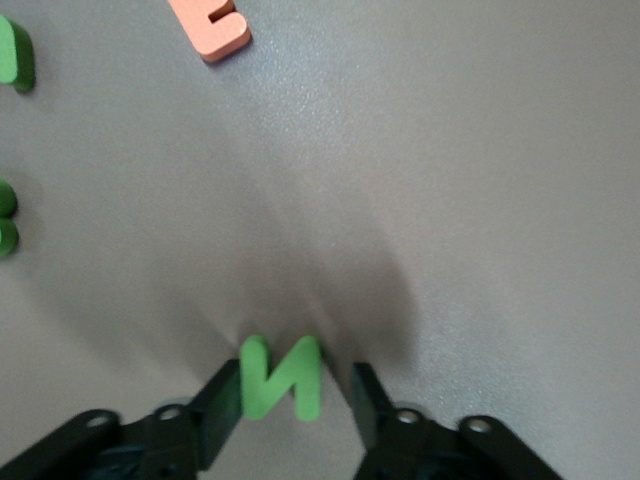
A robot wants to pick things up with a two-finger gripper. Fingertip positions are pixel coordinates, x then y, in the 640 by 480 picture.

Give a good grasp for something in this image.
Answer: [[259, 307], [271, 438]]

